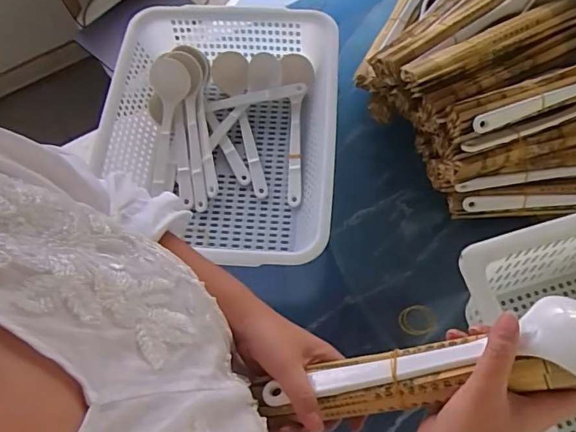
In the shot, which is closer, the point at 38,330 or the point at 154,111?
the point at 38,330

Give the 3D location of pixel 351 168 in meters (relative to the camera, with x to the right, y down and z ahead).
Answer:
(0.108, -0.082, 0.842)

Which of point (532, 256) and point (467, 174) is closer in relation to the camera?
point (532, 256)

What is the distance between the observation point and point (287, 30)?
83.4 centimetres

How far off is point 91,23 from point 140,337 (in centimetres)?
146.4

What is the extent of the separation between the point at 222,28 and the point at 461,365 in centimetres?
69.9

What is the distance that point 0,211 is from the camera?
0.889 feet

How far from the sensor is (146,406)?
0.26m

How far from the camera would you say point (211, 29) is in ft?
2.81

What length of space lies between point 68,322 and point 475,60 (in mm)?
619

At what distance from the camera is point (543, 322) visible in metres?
0.34

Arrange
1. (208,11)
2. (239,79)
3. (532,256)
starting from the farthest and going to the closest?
(239,79) → (208,11) → (532,256)

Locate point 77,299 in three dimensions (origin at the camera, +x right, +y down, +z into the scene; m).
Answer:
(-0.116, 0.046, 0.270)

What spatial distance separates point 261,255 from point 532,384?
0.38 m

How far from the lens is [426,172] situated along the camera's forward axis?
0.79 metres

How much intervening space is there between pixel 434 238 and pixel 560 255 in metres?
0.19

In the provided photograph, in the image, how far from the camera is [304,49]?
2.817ft

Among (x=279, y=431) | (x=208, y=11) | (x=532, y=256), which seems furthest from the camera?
(x=208, y=11)

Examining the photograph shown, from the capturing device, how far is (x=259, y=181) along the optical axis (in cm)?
82.5

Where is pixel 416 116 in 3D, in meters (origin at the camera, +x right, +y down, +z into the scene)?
(0.195, -0.150, 0.742)

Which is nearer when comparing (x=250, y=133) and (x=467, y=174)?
(x=467, y=174)

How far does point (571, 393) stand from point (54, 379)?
0.33m

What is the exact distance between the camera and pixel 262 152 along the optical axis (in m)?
0.84
